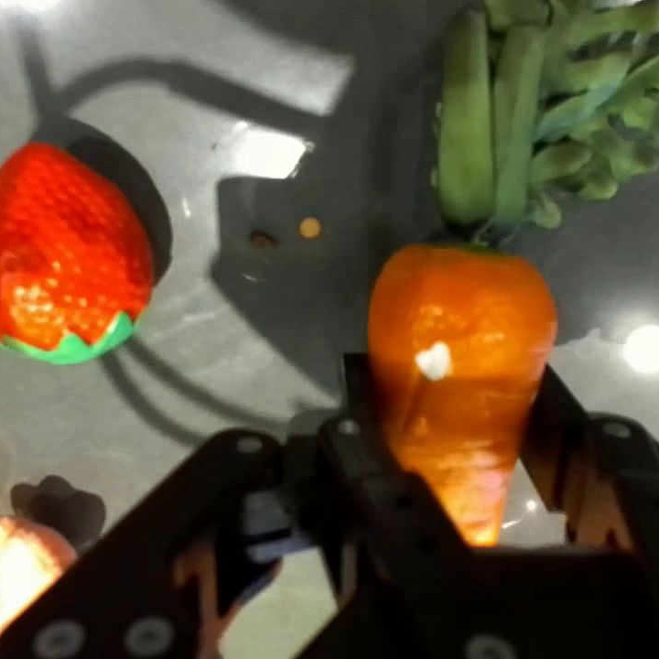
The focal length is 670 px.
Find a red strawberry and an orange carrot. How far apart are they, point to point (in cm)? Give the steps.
Red strawberry: pixel (49, 247), depth ≈ 14.3 cm
Orange carrot: pixel (461, 312), depth ≈ 13.5 cm
Gap across the image ≈ 8.7 cm
Depth gap = 14.3 − 13.5 = 0.8 cm
Total distance = √(gap across the image² + depth gap²) = √(8.7² + 0.8²) = 8.7 cm
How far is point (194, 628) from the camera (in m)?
0.083
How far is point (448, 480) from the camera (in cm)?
14.2
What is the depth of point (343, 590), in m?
0.111
